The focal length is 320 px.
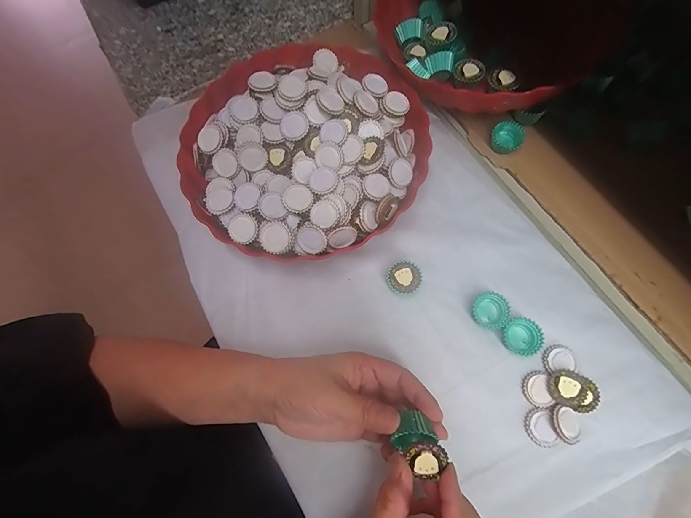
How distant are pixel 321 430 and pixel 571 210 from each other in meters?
0.316

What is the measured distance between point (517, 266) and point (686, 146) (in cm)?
21.1

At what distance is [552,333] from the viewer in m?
0.289

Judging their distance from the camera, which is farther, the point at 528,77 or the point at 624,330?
the point at 528,77

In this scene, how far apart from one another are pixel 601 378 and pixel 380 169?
0.266 metres

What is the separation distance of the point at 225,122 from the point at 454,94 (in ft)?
0.721

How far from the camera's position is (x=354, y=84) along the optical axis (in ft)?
1.070

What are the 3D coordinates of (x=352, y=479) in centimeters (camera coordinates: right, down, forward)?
(0.6, 18.2, 26.4)

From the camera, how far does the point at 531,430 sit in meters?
0.267

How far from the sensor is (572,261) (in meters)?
0.313

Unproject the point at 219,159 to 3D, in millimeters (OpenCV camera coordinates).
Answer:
(-124, -97, 319)

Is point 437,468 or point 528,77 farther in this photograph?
point 528,77

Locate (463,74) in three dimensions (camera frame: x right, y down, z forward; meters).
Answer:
(0.125, -0.195, 0.343)

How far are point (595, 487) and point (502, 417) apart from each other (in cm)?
7.8

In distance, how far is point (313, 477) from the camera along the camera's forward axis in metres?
0.272

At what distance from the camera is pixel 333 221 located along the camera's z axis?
0.292 meters

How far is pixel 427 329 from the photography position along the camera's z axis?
302mm

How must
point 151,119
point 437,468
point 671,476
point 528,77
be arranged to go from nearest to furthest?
point 437,468 → point 671,476 → point 528,77 → point 151,119

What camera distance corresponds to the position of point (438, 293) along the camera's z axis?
311 mm

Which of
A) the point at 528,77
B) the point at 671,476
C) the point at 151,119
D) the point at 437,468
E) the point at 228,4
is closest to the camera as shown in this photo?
the point at 437,468

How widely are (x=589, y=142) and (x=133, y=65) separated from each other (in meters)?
0.559

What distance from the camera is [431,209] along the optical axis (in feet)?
1.103

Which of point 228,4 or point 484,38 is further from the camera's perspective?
point 228,4
